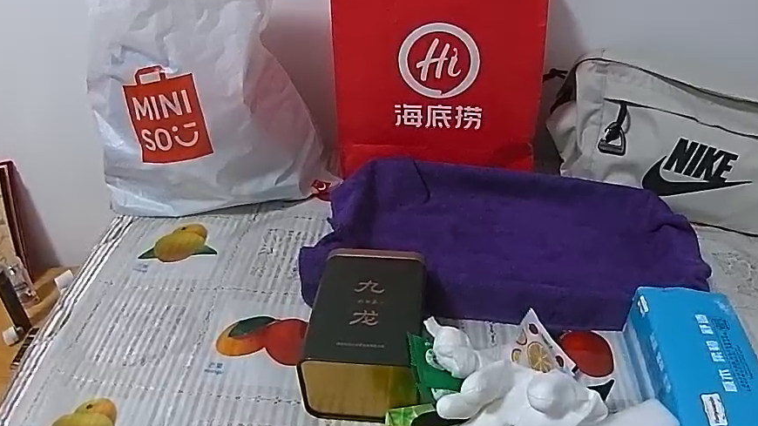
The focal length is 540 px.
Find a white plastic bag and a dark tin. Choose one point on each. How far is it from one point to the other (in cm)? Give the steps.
White plastic bag: pixel (183, 77), depth ≈ 43.4 cm
Dark tin: pixel (362, 329), depth ≈ 35.2 cm
Gap in the image plane ≈ 28.9 cm
Depth gap = 43.4 − 35.2 = 8.2 cm
Distance = √(gap in the image plane² + depth gap²) = √(28.9² + 8.2²) = 30.0 cm
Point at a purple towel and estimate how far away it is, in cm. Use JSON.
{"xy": [505, 242], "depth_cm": 53.8}
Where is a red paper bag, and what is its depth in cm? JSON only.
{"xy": [436, 59], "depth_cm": 52.7}
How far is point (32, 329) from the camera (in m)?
0.631
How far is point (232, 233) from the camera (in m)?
0.537
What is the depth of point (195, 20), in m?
0.414
